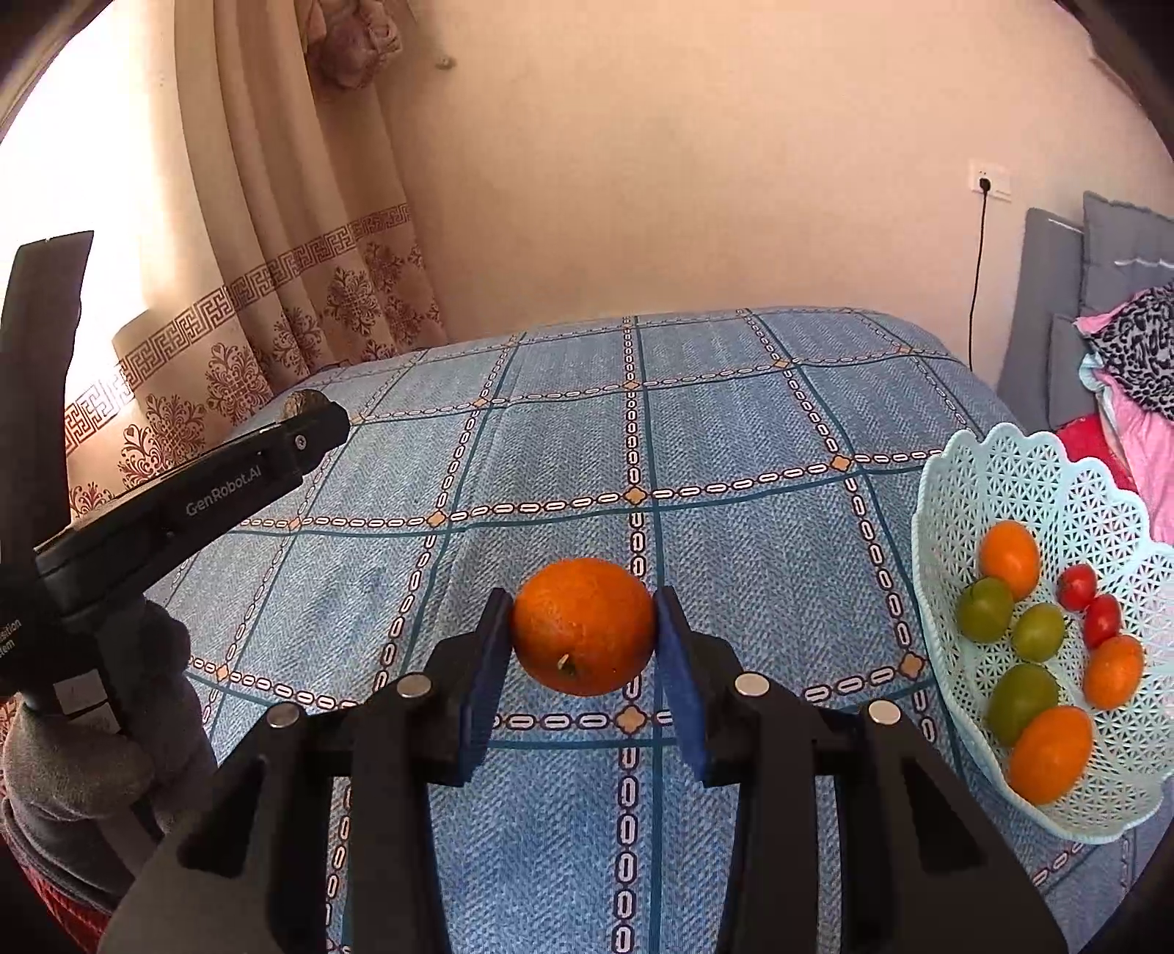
Q1. Compute the depth of the orange @ 585,621 in camera coordinates.
A1. About 4.1 inches from the camera.

Q2. In this image, is the orange @ 585,621 narrower than 0.59 inches? Return a boolean.
A2. False

